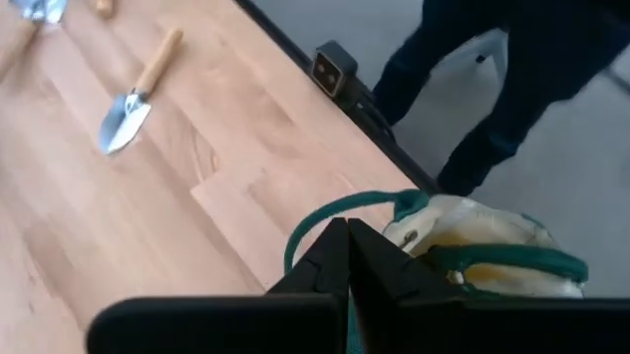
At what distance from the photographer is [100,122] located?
1.149ft

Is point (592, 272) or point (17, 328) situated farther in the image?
point (592, 272)

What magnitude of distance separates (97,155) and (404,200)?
0.314 metres

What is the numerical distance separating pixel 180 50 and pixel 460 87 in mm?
1444

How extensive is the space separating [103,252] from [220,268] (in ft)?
0.358

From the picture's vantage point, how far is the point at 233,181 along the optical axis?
0.342 meters

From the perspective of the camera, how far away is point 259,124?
37.3 cm

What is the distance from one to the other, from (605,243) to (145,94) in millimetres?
1698

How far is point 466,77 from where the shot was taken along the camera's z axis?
1558 millimetres

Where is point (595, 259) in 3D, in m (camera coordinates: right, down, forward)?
(1.116, 0.329, 1.255)

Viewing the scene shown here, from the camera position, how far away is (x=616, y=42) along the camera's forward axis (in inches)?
22.16

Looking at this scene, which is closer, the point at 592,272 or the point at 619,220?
the point at 592,272

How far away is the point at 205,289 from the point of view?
297 millimetres

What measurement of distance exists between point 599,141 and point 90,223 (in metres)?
1.973

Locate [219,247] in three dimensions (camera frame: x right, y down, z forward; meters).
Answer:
(-0.093, 0.069, 0.314)

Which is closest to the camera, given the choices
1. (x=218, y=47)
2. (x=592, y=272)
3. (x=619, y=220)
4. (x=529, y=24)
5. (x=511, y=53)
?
(x=218, y=47)

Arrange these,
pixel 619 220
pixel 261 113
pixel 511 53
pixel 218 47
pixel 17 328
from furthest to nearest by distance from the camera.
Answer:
pixel 619 220 > pixel 511 53 > pixel 218 47 > pixel 261 113 > pixel 17 328

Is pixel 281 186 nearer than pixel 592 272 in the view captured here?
Yes

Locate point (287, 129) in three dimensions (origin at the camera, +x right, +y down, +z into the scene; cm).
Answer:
(-3.2, -5.5, 37.5)

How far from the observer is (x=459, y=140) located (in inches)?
55.23

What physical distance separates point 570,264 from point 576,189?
1.536 m

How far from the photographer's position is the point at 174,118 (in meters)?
0.363

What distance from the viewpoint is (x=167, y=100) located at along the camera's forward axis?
14.58 inches
